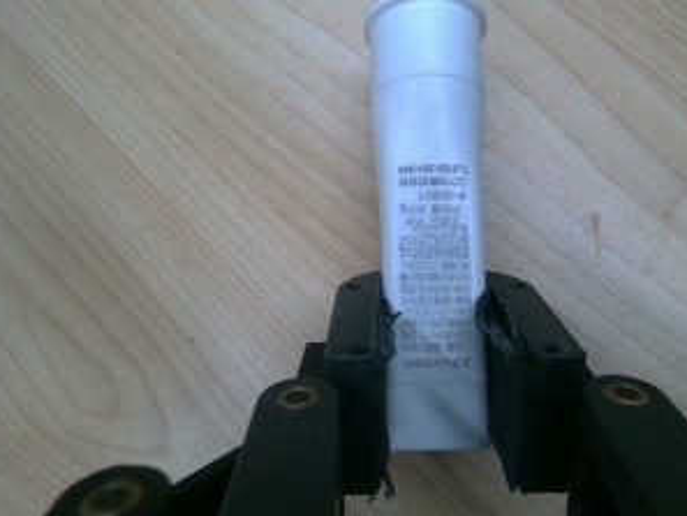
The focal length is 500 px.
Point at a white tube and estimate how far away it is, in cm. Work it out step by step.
Position in the image: (426, 209)
Edges: (382, 226), (482, 224)
Size in pixels = sqrt((482 - 382)^2 + (226 - 224)^2) = 100 px
Physical size ≈ 1.6 cm
Distance from the camera = focal length * physical size / size in pixels = 500 * 1.6 / 100 = 8.0 cm
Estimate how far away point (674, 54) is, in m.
0.124
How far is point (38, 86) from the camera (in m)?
0.123
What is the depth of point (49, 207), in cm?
11.7
